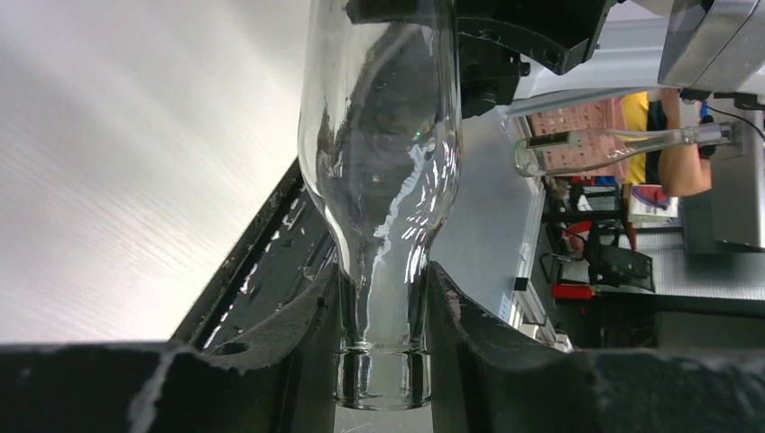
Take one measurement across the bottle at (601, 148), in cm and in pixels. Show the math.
Actual size: about 42.7 cm
Edges: (514, 160), (731, 132)
Size in the image = sqrt((731 - 514)^2 + (160 - 132)^2) = 219 px
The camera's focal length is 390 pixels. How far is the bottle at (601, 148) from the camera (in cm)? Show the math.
Depth = focal length * actual size / size in the image = 390 * 42.7 / 219 = 76.0 cm
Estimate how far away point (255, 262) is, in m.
0.306
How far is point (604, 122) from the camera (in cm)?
76.5
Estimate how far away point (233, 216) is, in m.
0.293
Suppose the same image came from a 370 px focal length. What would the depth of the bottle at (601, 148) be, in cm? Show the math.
Depth = focal length * actual size / size in the image = 370 * 42.7 / 219 = 72.1 cm
